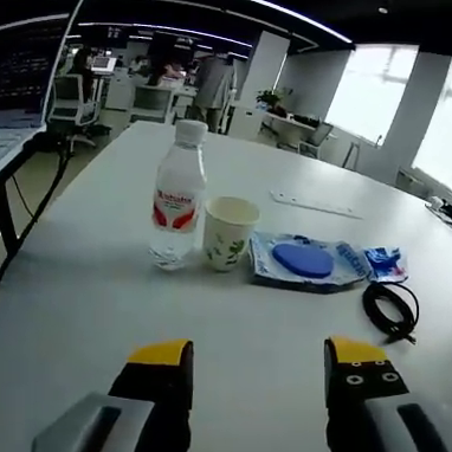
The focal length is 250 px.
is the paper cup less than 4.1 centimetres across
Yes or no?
no

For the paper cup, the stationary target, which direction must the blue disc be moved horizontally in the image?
left

